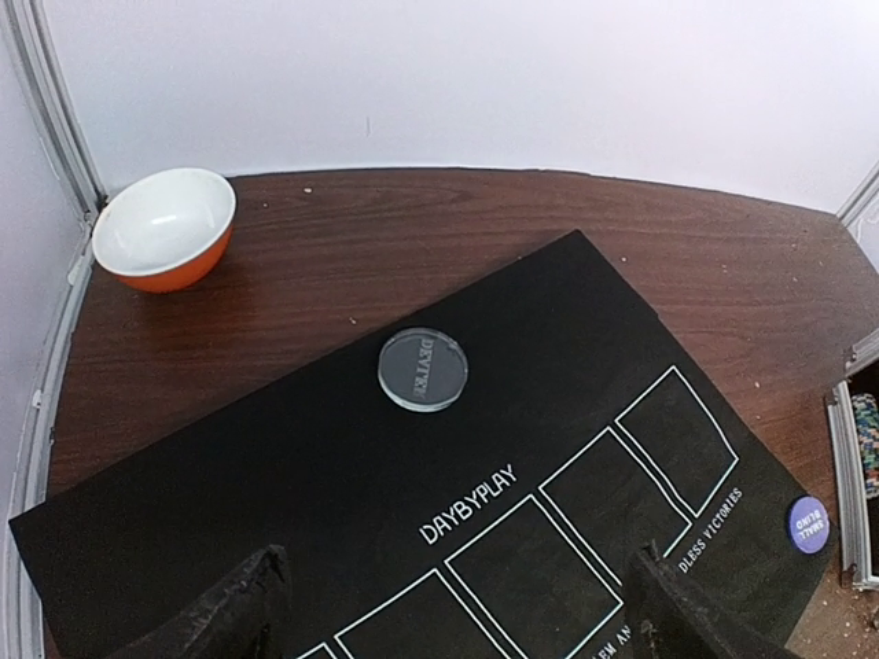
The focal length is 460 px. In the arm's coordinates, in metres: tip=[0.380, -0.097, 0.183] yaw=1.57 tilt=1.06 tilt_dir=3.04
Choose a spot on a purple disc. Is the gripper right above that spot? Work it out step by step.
Purple disc: at (806, 521)
Spot straight below the gripper: (408, 608)
Gap right in the image ≈ 0.309 m
Gap up in the image ≈ 0.033 m
Image right, in the arm's axes = (cos(yaw), sin(yaw)) = (cos(1.57), sin(1.57)) = (0.001, 1.000)
Image up, in the arm's axes = (-sin(yaw), cos(yaw)) = (-1.000, 0.001)
Move = gap right · image right + gap up · image up = 0.309 · (0.001, 1.000) + 0.033 · (-1.000, 0.001) = (-0.033, 0.309) m
Goal = tip + move = (0.380, -0.097) + (-0.033, 0.309) = (0.347, 0.212) m
Distance to move = √((-0.033)² + 0.309²) = 0.311 m
Lined up (within 0.02 m)? 0.311 ≥ 0.02, so no
